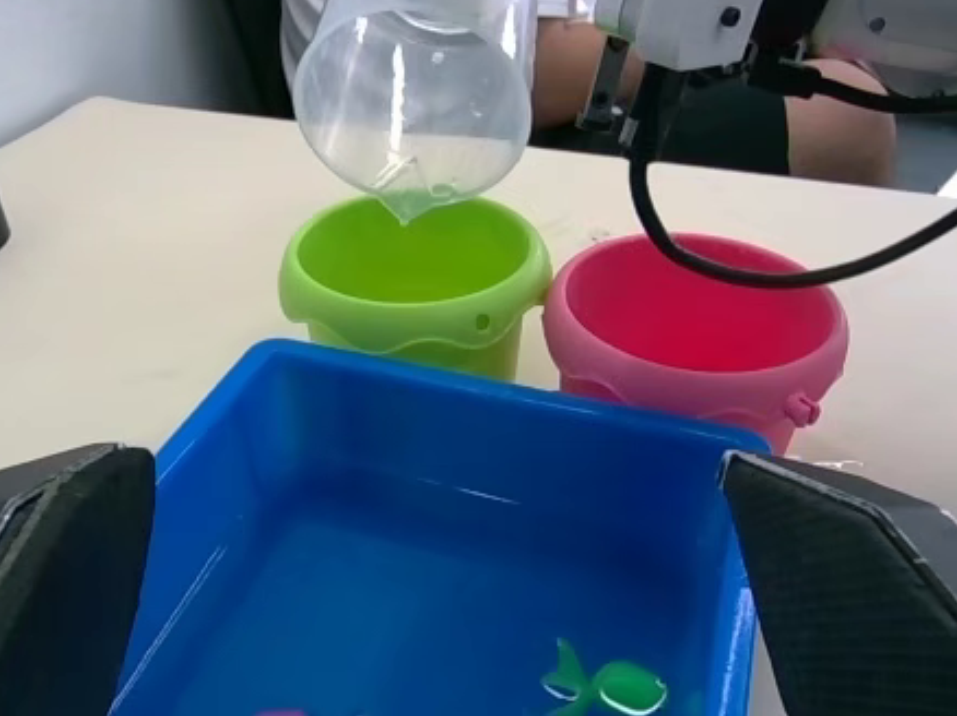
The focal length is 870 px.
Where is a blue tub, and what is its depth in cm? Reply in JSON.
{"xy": [381, 542], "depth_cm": 34.6}
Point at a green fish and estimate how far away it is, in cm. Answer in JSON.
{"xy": [623, 688], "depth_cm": 27.7}
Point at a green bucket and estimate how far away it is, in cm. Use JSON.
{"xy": [464, 302], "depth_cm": 33.7}
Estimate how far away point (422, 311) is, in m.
0.336
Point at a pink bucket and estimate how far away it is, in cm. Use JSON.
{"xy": [759, 374], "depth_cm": 29.7}
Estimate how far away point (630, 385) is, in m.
0.306
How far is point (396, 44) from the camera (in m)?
0.330
